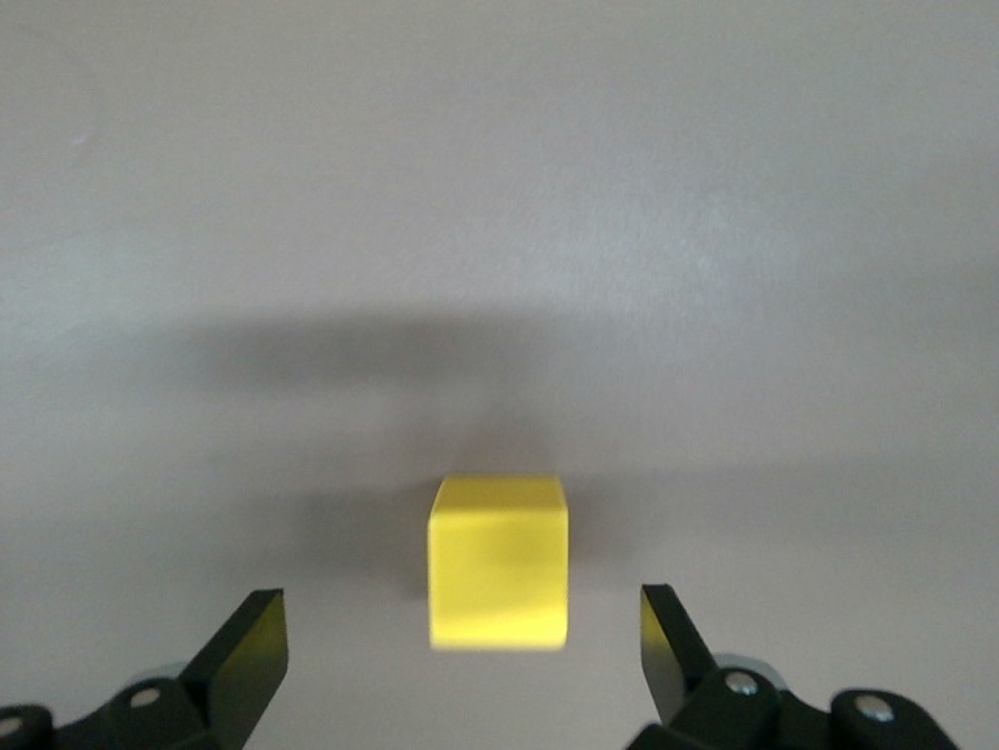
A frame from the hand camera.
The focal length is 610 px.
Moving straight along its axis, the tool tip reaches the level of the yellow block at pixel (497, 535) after 4.0 cm.
